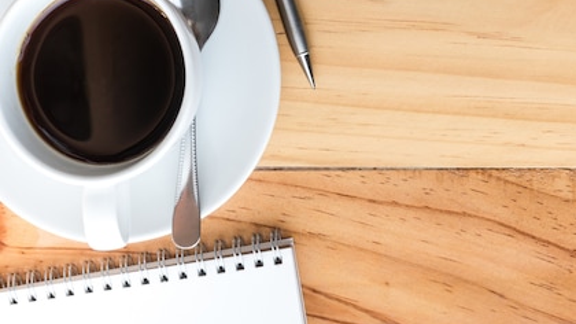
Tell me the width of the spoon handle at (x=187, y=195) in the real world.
~1.0 cm

